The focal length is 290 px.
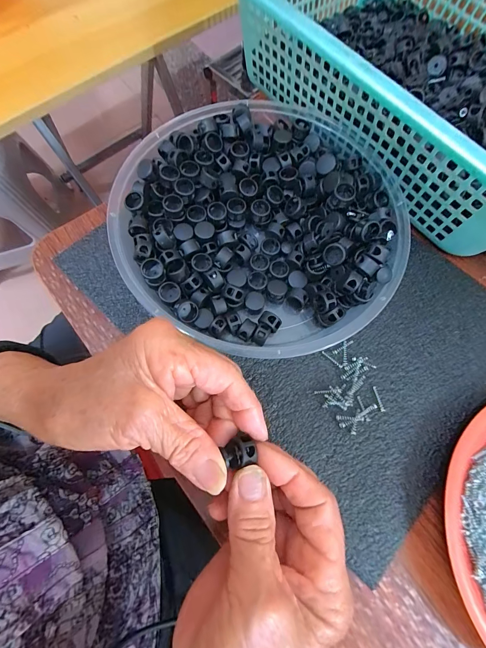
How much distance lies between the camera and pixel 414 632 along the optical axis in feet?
0.640

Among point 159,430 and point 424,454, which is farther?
point 424,454

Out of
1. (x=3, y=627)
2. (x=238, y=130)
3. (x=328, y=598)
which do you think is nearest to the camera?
(x=328, y=598)

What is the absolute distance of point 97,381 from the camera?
0.137 meters

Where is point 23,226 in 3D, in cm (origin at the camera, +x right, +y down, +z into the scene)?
(-50.8, -22.4, 66.6)

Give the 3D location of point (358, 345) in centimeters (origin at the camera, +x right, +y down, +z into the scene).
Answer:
(9.5, 1.8, 23.9)

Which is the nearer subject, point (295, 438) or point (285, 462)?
point (285, 462)

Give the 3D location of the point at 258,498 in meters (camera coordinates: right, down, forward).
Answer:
(0.008, 0.091, 0.151)

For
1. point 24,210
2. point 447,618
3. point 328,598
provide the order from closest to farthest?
point 328,598 < point 447,618 < point 24,210

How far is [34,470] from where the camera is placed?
0.806 feet

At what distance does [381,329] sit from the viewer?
0.799ft

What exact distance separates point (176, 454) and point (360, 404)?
0.480 ft

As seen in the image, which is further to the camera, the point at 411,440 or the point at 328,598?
the point at 411,440

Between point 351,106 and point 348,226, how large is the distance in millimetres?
111

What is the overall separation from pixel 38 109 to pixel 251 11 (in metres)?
0.257

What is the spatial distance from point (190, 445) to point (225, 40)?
58.57 inches

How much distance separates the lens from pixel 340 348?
236 mm

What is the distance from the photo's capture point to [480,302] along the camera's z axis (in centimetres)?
25.4

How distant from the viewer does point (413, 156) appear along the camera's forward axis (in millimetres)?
231

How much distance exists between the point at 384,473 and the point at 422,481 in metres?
0.028

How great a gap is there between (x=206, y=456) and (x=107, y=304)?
0.508 ft

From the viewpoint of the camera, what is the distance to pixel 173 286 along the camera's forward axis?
22.8cm

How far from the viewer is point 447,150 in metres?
0.207
